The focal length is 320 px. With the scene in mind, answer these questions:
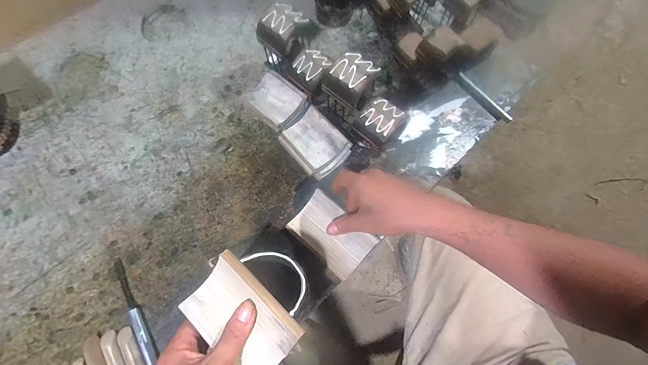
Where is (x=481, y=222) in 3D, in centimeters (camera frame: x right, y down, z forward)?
(16.5, 4.2, 33.2)

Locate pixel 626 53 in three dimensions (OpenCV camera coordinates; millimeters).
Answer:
(967, -412, 1010)

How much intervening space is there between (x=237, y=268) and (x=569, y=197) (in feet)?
3.484

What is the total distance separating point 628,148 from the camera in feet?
3.133

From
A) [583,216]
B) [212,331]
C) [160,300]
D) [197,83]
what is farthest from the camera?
[583,216]

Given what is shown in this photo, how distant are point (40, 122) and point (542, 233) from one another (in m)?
0.758

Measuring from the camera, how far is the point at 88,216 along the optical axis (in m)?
0.469

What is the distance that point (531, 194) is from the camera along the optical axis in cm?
99.2

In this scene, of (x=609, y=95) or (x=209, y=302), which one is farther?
(x=609, y=95)

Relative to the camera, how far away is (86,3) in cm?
65.3

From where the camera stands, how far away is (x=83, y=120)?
1.782 feet

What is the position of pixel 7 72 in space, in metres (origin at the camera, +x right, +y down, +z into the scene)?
(-0.585, -0.202, 0.583)

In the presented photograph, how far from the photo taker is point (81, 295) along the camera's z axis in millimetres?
421

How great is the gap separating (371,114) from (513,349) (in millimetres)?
377

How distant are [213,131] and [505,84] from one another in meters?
0.528

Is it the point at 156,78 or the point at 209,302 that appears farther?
the point at 156,78

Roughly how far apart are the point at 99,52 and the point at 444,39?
2.036ft

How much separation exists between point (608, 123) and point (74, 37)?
142.6cm

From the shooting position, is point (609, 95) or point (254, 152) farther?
point (609, 95)

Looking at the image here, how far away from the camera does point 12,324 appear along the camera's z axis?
411mm

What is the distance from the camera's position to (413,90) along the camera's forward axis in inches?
22.20

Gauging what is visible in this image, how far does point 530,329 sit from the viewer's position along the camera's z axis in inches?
17.08

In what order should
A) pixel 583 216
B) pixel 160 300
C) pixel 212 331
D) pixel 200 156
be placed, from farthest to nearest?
pixel 583 216 → pixel 200 156 → pixel 160 300 → pixel 212 331
